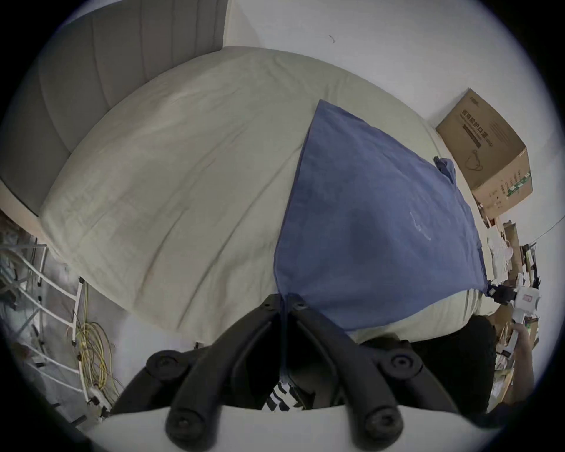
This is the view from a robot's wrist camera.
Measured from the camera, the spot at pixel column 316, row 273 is 6.5 in away.
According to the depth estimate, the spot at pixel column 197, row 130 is 8.0 in from the camera.
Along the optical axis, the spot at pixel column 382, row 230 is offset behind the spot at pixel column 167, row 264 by 2.4 in.
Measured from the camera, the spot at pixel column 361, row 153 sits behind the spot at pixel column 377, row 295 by 3.3 in.
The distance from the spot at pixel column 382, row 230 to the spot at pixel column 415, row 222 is 3.3 in.
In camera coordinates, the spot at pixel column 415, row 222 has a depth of 8.4 in.
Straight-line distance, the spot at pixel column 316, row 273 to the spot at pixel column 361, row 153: 8.5 in.
